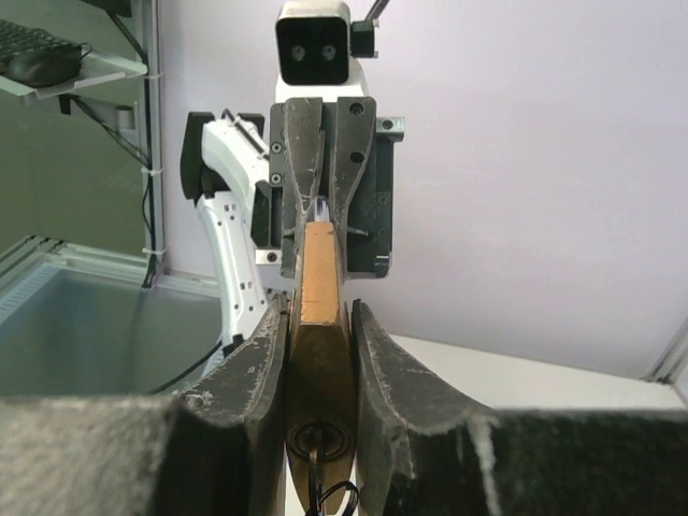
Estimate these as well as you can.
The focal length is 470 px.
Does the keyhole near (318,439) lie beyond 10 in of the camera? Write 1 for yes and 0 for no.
0
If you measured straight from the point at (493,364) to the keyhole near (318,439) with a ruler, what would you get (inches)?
~31.6 in
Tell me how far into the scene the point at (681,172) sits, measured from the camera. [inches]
Depth: 29.3 in.
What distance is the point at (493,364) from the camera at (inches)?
I'd say 33.3 in.
